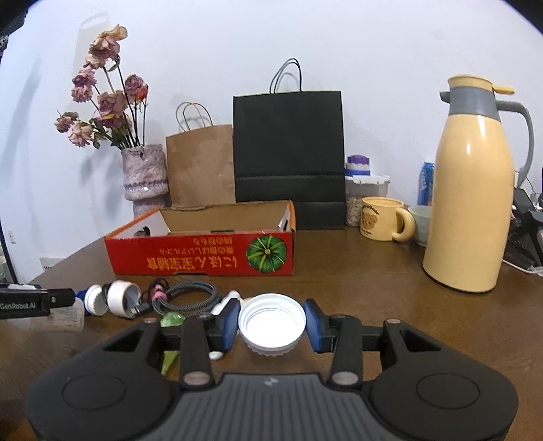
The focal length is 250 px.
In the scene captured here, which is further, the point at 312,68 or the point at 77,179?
the point at 77,179

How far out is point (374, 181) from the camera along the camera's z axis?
54.2 centimetres

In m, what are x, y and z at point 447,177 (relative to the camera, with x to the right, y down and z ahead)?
(0.245, -0.095, 0.283)

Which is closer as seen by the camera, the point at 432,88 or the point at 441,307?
the point at 441,307

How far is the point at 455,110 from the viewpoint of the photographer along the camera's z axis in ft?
0.848

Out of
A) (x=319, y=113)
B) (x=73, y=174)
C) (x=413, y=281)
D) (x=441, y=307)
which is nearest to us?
(x=441, y=307)

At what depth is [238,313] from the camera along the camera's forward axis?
0.121 meters

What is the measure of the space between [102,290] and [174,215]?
1.132 feet

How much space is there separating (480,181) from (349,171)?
0.342 meters

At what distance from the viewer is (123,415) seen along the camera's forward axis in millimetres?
37

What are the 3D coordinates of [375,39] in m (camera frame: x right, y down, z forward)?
(0.294, -0.591, 0.496)

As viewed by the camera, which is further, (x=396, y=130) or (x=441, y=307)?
(x=396, y=130)

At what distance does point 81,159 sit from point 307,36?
0.904 metres

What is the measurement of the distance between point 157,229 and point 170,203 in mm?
189

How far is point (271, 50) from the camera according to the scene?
1.810ft

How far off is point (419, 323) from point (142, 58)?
986 mm

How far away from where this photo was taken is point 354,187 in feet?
1.847

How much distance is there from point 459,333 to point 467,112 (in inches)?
11.68

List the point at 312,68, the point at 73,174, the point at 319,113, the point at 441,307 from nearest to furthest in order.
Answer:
the point at 441,307 → the point at 319,113 → the point at 312,68 → the point at 73,174

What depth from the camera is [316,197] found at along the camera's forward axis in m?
0.575

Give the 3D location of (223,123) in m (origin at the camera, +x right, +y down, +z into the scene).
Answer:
(-0.141, -0.344, 0.646)

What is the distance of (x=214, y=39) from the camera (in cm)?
54.7

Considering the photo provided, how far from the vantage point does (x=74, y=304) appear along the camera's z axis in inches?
7.80
